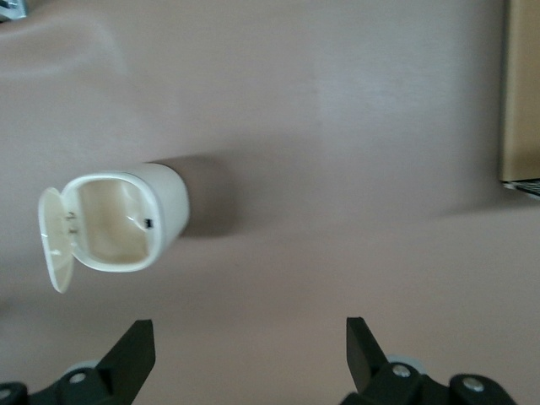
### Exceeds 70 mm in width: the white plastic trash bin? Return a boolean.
True

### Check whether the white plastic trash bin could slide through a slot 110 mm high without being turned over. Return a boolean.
False

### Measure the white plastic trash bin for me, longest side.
Roughly 194 mm.

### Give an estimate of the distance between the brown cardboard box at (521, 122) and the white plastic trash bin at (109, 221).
Roughly 598 mm.

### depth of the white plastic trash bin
Roughly 478 mm.

